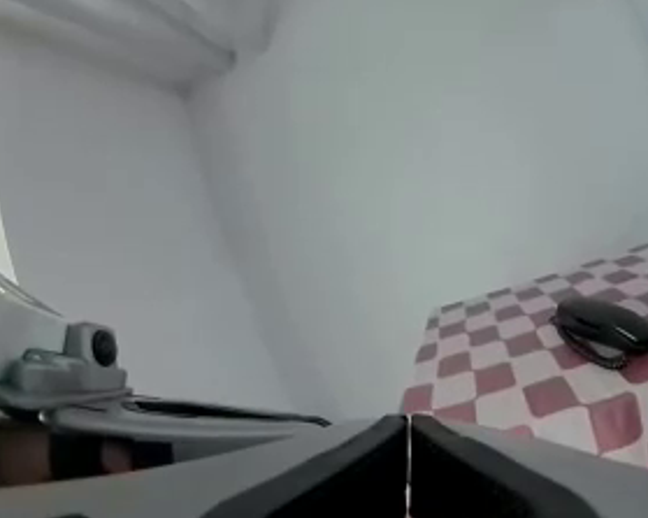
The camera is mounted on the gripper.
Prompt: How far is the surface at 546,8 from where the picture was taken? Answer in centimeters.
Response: Roughly 111.4 cm from the viewpoint.

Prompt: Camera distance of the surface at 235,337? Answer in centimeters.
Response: I'd say 160.4 cm.

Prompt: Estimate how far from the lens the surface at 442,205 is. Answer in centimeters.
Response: Approximately 141.8 cm.

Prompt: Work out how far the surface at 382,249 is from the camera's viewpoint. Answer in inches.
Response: Maybe 60.4 in.

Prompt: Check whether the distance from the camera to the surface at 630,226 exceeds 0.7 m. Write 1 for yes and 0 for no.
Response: 1

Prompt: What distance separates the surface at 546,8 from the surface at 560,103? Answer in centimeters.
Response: roughly 45.4 cm

